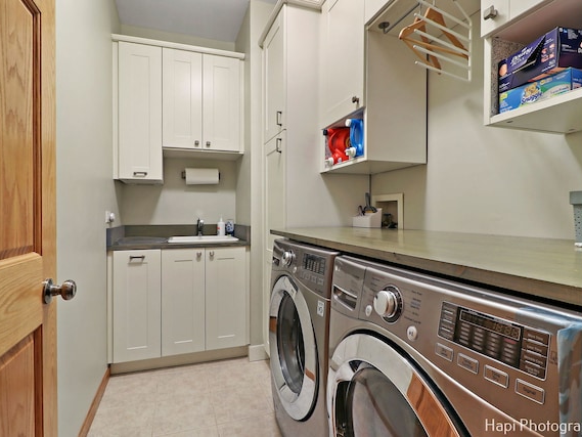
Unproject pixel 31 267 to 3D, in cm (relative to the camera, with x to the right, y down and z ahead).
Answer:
(-60, 11, 71)

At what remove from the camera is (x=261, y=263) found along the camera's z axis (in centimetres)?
241

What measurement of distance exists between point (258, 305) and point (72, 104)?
1743 mm

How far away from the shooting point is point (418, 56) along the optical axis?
1629 millimetres

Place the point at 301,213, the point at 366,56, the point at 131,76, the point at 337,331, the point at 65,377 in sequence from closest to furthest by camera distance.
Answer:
the point at 337,331 → the point at 65,377 → the point at 366,56 → the point at 301,213 → the point at 131,76

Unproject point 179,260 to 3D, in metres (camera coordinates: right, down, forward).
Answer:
(-0.82, 0.31, 2.26)

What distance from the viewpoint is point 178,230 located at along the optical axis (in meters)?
2.81

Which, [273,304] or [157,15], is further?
[157,15]

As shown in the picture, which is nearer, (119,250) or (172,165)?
(119,250)

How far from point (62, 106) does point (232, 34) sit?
2.04 m

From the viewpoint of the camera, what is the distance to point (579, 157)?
3.47 ft

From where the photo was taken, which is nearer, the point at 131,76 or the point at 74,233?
the point at 74,233

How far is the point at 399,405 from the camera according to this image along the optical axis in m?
0.69

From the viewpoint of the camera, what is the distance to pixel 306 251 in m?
1.18

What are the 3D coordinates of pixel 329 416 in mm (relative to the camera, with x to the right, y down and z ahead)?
(114, 583, 925)

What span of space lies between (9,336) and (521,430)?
894 millimetres

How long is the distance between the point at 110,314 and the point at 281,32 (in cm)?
219

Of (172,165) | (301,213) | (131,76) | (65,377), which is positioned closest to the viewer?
(65,377)

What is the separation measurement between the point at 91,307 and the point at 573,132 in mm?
2242

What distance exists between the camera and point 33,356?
72 centimetres

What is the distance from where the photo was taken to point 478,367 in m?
0.49

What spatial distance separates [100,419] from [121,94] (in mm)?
2137

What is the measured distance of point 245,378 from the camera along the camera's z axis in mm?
2119
